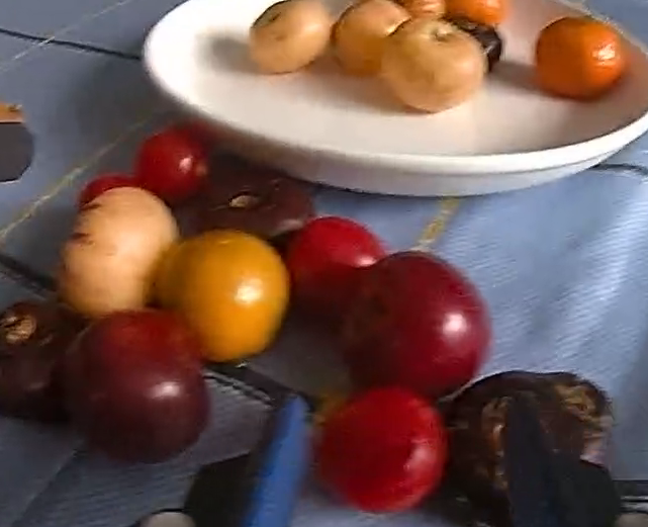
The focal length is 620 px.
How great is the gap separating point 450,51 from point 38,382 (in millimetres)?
208

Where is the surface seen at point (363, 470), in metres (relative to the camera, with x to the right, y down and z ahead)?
(0.008, 0.047, 0.135)

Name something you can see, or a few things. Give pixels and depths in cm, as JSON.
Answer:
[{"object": "dark purple fruit", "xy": [481, 433], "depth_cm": 14.1}, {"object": "small red tomato", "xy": [381, 449], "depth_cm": 13.5}]

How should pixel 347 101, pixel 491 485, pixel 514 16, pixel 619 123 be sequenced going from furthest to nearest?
pixel 514 16, pixel 347 101, pixel 619 123, pixel 491 485

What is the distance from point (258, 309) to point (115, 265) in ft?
0.14

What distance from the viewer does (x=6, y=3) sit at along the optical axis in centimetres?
45.3

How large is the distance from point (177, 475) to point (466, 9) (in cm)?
28.8

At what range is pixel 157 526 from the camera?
0.08 meters

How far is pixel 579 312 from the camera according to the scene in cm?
19.5

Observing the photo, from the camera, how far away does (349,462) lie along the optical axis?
13.6 centimetres

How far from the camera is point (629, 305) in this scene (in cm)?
19.6

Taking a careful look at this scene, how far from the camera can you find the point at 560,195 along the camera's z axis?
24.2 cm

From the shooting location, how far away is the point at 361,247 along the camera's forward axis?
185 mm

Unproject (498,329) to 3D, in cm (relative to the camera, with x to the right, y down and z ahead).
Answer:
(5.5, 2.1, 19.1)

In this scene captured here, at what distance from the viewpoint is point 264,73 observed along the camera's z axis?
31.6 centimetres

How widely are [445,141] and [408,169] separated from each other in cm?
7.4

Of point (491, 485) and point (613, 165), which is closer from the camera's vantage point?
point (491, 485)

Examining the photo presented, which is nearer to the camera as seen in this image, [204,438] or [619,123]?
[204,438]
